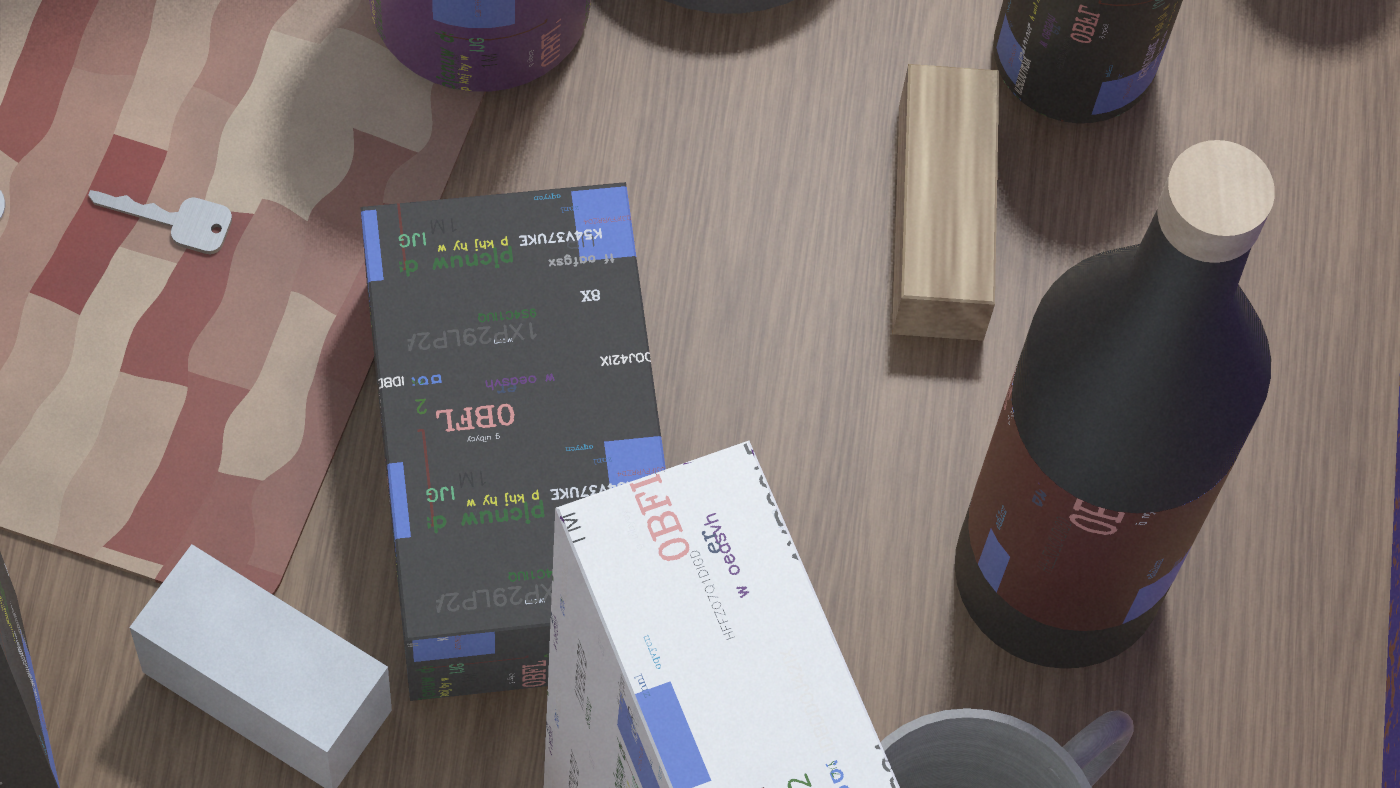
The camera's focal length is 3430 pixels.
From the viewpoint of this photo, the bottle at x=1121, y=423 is 1.04 metres away.
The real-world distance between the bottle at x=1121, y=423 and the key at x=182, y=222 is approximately 0.40 metres.
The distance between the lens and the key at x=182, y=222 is 1.26 metres.
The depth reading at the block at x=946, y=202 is 1.25 metres.
